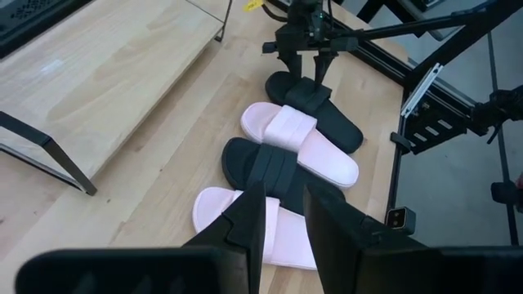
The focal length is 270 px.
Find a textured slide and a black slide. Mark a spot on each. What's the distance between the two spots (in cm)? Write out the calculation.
Textured slide: pixel (276, 126), depth ≈ 47.9 cm
Black slide: pixel (335, 126), depth ≈ 55.9 cm
Difference in the image plane ≈ 12.8 cm
Depth difference = 55.9 - 47.9 = 8.0 cm
Total distance = √(difference in the image plane² + depth difference²) = √(12.8² + 8.0²) = 15.1 cm
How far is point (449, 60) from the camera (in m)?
0.642
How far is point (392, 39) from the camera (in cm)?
82.6
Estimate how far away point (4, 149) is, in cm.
36.0
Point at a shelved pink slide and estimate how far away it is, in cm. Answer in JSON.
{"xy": [288, 251], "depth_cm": 41.1}
